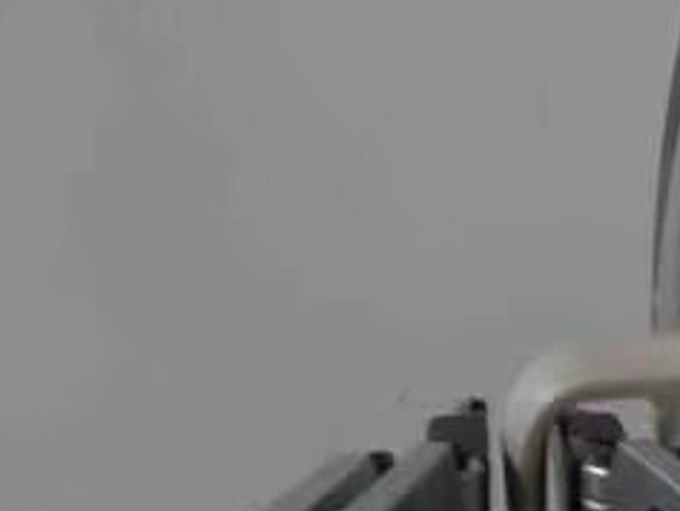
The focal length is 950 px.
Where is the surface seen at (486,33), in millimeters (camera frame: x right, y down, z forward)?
(78, -118, 489)

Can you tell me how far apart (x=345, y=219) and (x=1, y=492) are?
24.3 centimetres

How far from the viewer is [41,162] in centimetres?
52.6

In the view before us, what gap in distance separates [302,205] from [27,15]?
0.175 meters

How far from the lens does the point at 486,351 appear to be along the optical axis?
0.514m

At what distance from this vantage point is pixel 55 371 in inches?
21.34

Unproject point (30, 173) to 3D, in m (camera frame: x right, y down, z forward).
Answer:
(-0.162, -0.044, 0.527)

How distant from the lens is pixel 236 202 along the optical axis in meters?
0.517

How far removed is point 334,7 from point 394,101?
0.059 m

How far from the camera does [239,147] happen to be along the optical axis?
513mm

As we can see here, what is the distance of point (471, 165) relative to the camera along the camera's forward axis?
500 mm

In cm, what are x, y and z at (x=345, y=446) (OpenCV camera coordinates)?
(0.5, 10.5, 53.1)

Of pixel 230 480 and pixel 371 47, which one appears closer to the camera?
pixel 371 47

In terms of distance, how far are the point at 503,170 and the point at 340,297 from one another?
0.112 meters

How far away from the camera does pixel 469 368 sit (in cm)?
51.7

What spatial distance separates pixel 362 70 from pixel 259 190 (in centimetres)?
8.5

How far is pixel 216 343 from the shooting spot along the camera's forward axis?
0.530 meters

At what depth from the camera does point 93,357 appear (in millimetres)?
539

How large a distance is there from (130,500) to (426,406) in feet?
0.564
